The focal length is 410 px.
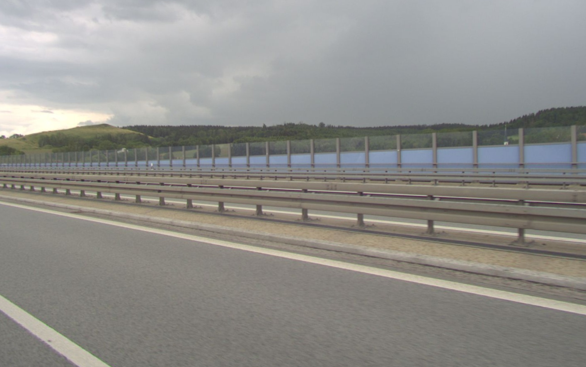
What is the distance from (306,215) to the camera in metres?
9.41

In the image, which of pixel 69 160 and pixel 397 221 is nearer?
pixel 397 221

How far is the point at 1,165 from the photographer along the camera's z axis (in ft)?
225

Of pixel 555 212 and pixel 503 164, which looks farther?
pixel 503 164

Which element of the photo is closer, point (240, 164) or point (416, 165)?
point (416, 165)

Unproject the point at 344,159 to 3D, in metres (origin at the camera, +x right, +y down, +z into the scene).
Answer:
(3.15, -1.43, 25.41)

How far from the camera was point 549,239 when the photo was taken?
642 cm

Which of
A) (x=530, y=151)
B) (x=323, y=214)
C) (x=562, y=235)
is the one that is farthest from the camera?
(x=530, y=151)

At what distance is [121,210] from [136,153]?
31.3 metres

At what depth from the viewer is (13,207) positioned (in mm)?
13948

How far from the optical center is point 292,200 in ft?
27.8

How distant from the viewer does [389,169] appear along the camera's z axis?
22.2m

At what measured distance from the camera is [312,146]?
87.8 ft

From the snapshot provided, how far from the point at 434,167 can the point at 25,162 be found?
6188 cm

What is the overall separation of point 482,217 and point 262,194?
443 cm

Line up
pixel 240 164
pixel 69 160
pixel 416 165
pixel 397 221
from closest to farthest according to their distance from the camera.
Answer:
pixel 397 221
pixel 416 165
pixel 240 164
pixel 69 160

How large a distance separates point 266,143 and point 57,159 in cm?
3799

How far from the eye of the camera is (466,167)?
2087 centimetres

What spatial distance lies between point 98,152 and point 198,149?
18.0 metres

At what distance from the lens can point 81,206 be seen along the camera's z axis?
12863 millimetres

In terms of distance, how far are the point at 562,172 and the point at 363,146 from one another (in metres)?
9.80

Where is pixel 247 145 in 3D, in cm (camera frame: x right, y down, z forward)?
(-342, -279, 3059)

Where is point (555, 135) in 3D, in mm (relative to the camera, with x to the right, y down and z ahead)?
(11510, -2073, 18464)
